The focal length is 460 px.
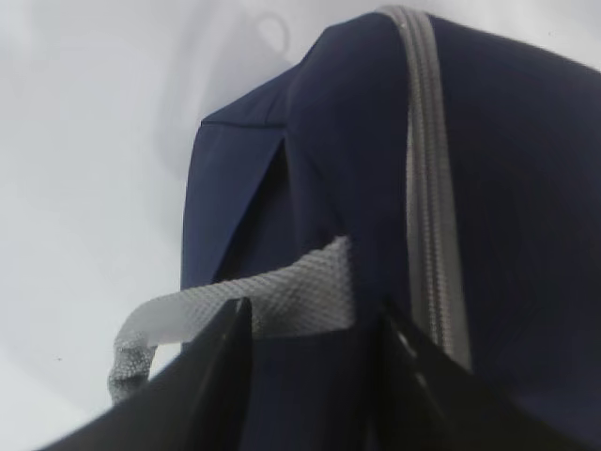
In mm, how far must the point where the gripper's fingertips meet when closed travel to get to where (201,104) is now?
219

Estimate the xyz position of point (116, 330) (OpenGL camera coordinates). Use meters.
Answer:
(-0.121, -0.080, -0.308)

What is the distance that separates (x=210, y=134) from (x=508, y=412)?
0.787 feet

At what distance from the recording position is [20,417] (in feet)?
1.003

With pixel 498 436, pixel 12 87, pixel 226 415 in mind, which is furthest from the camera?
pixel 12 87

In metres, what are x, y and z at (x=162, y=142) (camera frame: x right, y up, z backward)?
(-0.090, 0.044, -0.303)

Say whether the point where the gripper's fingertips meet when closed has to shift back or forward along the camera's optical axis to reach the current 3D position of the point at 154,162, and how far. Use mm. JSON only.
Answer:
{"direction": "forward", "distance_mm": 183}

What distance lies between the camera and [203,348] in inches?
3.54

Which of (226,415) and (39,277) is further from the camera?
(39,277)

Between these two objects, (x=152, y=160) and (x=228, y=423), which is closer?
(x=228, y=423)

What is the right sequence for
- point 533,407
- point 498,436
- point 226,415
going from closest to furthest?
1. point 498,436
2. point 226,415
3. point 533,407

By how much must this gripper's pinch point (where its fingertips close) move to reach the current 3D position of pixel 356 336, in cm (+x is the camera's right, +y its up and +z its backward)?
(1.1, 0.2, 1.4)

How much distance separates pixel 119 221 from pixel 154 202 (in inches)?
1.01

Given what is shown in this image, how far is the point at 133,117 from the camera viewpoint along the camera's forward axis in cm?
30.1

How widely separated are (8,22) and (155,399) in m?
0.313

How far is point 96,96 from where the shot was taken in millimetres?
300

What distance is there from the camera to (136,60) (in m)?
0.299

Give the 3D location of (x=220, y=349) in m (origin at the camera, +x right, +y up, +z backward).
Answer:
(-0.015, -0.027, -0.089)

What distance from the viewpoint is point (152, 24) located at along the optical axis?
29.8 centimetres

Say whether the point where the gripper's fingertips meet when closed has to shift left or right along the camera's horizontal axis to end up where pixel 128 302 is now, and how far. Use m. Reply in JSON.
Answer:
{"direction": "left", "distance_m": 0.116}

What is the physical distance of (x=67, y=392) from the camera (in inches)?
12.09

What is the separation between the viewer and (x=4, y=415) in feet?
1.000

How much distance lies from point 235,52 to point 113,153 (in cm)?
10.3

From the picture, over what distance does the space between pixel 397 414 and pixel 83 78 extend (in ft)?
0.950

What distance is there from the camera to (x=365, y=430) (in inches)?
4.28

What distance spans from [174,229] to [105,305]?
0.067 metres

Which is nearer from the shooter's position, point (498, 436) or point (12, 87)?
point (498, 436)
